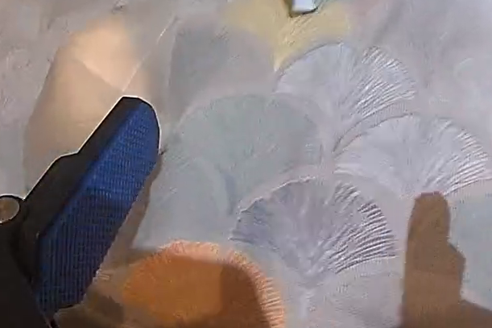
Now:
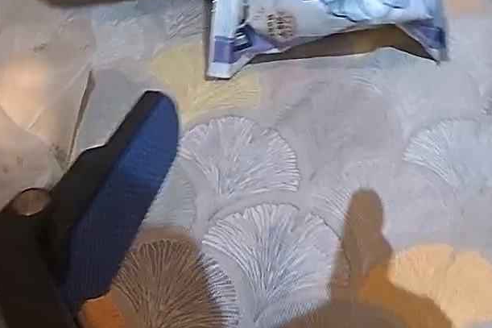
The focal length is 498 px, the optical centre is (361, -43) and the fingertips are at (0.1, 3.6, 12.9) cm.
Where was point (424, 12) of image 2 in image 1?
out of view
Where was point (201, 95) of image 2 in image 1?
[289, 33]
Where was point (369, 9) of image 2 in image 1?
out of view
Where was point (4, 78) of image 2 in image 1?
[89, 43]
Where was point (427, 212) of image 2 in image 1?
out of view
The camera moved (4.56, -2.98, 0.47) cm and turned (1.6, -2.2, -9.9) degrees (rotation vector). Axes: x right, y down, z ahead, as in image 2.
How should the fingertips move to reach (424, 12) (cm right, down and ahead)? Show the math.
Same point in image 1: out of view, so can't triangulate
Depth ≈ 23.3 cm
Right of the camera = (x - centre x) × depth / focal length = (424 - 361) × 23.3 / 498 = 2.9 cm
Down from the camera = (y - centre y) × depth / focal length = (12 - (-43)) × 23.3 / 498 = 2.6 cm
From the fingertips = (right, down, depth) - fingertips = (2.9, 2.6, 23.3) - (0.1, 3.6, 12.9) = (2.8, -1.0, 10.4) cm
Between the fingers? no
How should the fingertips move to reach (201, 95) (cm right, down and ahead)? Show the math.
Same point in image 1: (289, 33)
Lens distortion: too large to triangulate
Depth ≈ 22.0 cm
Right of the camera ≈ -7.6 cm
Down from the camera ≈ 6.5 cm
From the fingertips = (right, down, depth) - fingertips = (-7.6, 6.5, 22.0) - (0.1, 3.6, 12.9) = (-7.7, 2.9, 9.1) cm
Between the fingers? no
